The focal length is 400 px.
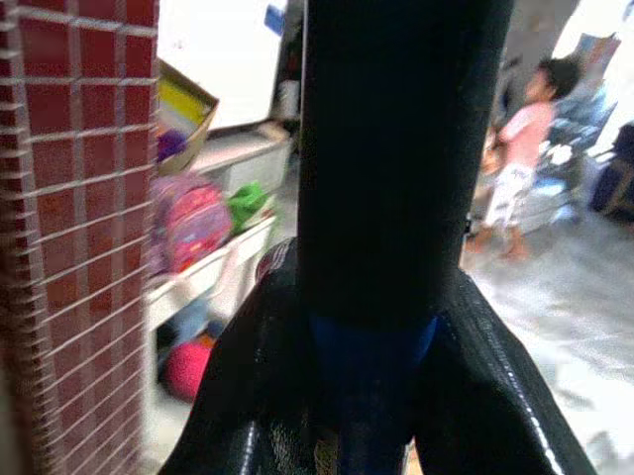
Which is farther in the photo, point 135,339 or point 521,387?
point 135,339

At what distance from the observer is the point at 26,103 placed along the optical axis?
34.0 cm

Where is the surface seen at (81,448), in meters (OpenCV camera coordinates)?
(-0.346, 0.320, 0.591)

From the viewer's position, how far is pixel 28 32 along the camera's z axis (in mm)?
321

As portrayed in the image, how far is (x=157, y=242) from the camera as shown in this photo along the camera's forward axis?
750mm

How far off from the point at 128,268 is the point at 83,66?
0.869ft

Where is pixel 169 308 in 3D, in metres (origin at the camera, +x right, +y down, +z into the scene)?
(-0.287, 0.150, 0.783)

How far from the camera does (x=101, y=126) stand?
16.51 inches

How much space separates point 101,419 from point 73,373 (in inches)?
5.49

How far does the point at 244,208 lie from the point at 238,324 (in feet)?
3.124

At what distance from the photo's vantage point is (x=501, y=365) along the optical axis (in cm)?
5.8

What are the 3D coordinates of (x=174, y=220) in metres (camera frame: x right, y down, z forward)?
(-0.270, -0.021, 0.763)

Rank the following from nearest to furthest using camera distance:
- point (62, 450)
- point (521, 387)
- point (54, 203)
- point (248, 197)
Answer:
1. point (521, 387)
2. point (54, 203)
3. point (62, 450)
4. point (248, 197)

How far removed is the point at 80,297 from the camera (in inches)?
18.86

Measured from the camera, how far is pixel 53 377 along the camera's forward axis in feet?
1.596

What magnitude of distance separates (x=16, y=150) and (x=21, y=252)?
10.3 cm

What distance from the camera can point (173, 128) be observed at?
0.959 metres

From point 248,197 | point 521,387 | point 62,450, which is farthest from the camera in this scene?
point 248,197

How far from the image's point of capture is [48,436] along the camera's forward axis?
51.8 cm

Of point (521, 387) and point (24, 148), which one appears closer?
point (521, 387)

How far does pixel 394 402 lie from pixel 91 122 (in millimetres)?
439

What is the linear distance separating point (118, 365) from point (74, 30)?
458mm

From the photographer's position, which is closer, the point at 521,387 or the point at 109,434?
the point at 521,387
